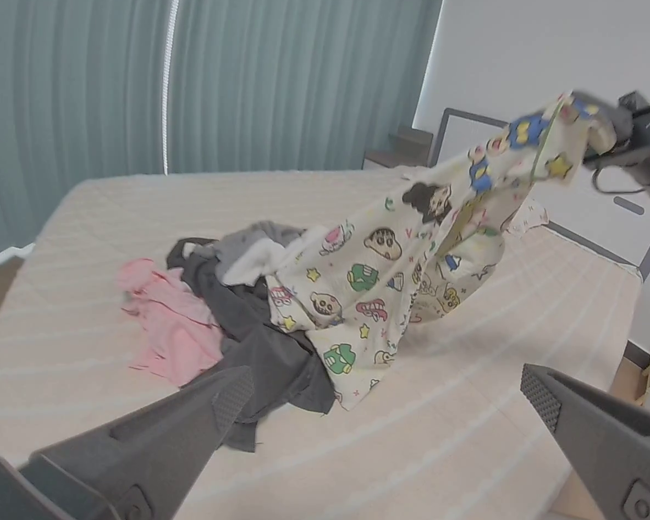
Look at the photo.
| depth at point [382, 1] | 4 feet |
| foreground pick, point [396, 15] vs point [246, 303] | point [246, 303] |
| depth of point [449, 278] | 1 foot |
| point [232, 88] camera range | 4 feet |
